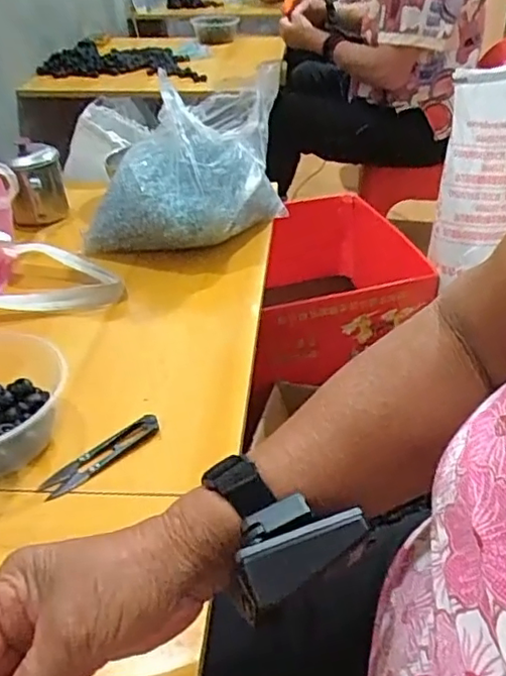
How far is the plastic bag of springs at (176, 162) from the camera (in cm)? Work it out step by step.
Endpoints: (94, 214), (286, 214)
Real size ≈ 23.1 cm
Apparent size = 286 - 94 = 192 px
Focal length ≈ 610 px
Depth = focal length * real size / apparent size = 610 * 23.1 / 192 = 73.4 cm
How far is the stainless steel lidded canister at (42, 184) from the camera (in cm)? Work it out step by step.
Endpoints: (35, 142), (42, 226)
Real size ≈ 10.9 cm
Apparent size = sqrt((42 - 35)^2 + (226 - 142)^2) = 84 px
Depth = focal length * real size / apparent size = 610 * 10.9 / 84 = 79.2 cm
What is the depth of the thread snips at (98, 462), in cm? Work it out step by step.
Endpoints: (46, 492), (158, 419)
Real size ≈ 10.6 cm
Apparent size = sqrt((158 - 46)^2 + (492 - 419)^2) = 134 px
Depth = focal length * real size / apparent size = 610 * 10.6 / 134 = 48.3 cm
